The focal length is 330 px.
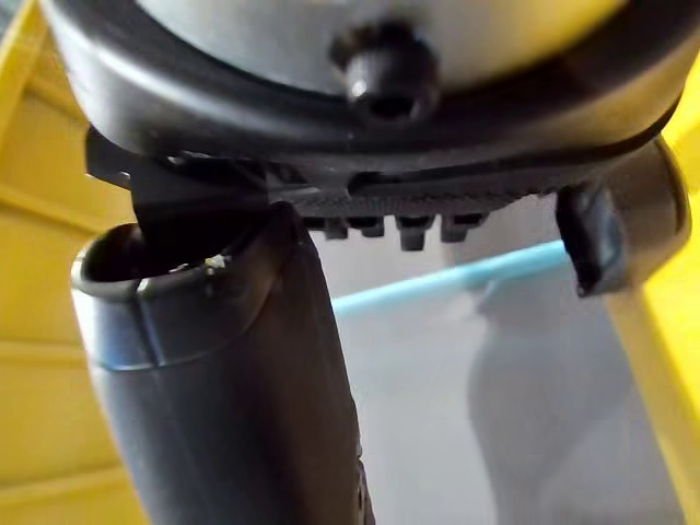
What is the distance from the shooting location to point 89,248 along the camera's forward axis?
65 millimetres

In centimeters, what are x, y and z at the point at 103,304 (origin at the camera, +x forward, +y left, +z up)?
(5.4, 4.1, -0.6)

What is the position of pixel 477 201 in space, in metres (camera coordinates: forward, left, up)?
(0.079, -0.029, 0.016)

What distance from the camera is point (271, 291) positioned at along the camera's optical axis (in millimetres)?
62

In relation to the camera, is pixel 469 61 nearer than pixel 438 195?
Yes

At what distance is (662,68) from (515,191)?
0.098ft

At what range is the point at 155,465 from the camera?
0.06 metres

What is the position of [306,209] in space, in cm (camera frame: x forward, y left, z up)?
(8.4, 1.3, 1.5)

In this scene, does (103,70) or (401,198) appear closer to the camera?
(103,70)

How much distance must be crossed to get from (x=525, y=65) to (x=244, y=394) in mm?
73

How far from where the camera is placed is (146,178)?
0.07 meters

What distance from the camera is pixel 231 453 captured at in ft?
0.20

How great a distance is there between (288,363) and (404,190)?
0.04 metres

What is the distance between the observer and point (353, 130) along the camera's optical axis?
0.05 meters

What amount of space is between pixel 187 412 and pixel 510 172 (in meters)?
0.07

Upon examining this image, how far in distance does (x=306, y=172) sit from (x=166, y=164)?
0.091ft

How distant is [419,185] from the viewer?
0.237ft

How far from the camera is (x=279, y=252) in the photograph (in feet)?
0.21

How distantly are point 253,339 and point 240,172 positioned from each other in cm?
3.3

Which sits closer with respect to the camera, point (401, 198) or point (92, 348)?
point (92, 348)

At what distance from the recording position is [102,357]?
5.6 centimetres
